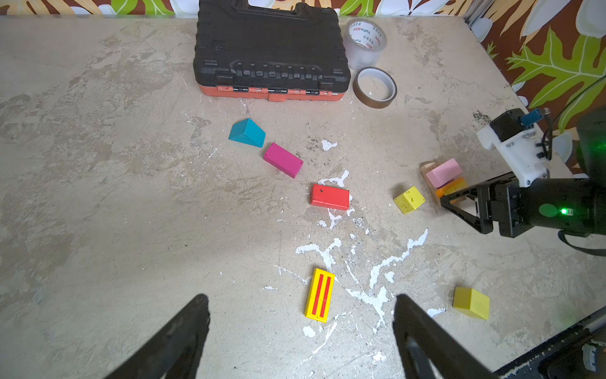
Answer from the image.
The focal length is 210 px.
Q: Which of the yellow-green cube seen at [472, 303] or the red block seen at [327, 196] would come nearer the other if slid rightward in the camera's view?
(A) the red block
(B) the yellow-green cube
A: (A)
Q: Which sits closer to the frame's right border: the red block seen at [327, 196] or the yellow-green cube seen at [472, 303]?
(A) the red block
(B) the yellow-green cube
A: (B)
